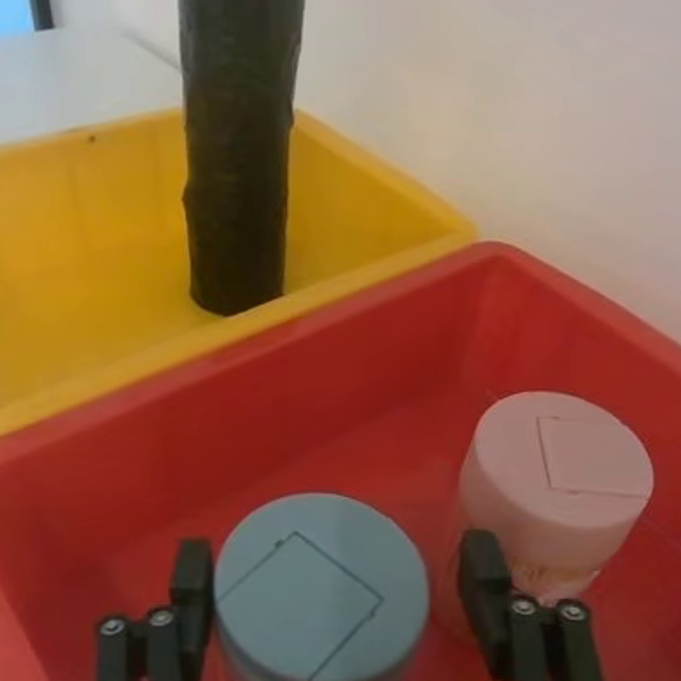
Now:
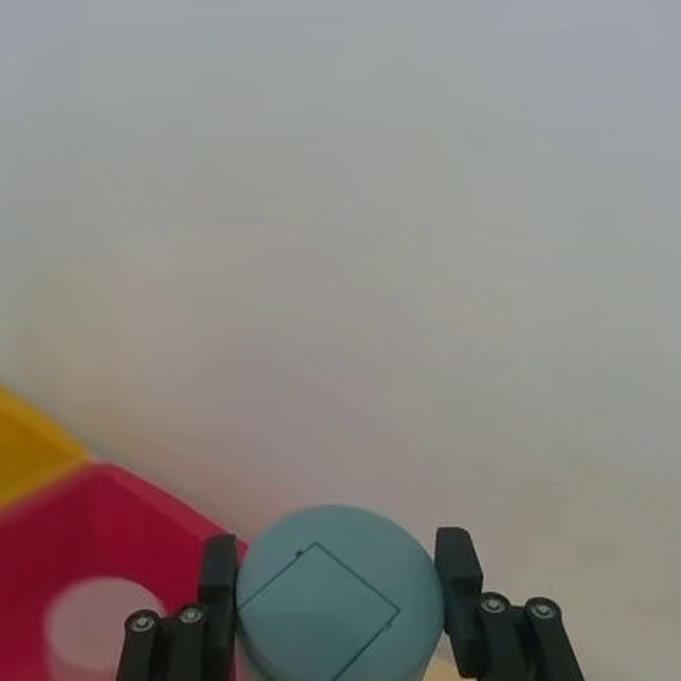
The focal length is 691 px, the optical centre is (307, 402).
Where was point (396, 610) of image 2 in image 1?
moved
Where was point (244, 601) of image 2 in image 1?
moved
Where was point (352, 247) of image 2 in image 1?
out of view
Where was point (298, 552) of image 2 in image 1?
moved
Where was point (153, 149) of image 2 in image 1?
out of view
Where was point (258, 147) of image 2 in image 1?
out of view
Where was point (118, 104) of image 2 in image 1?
out of view
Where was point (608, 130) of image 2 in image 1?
out of view
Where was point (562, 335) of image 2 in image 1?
out of view
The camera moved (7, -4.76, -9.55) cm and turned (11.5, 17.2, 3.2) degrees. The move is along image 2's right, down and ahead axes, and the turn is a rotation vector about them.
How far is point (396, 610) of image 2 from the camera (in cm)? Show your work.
In image 1: it moved, so can't triangulate
Depth by eye ≈ 15.3 cm
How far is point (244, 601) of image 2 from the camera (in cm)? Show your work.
In image 1: it moved, so can't triangulate
Depth by eye ≈ 15.5 cm
